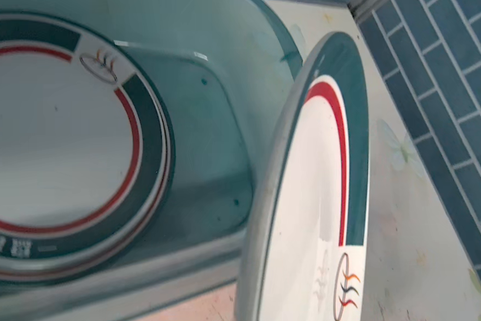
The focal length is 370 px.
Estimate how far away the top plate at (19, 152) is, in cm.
25.5
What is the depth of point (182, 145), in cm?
35.9
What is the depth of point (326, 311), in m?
0.191
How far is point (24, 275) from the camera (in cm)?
22.7
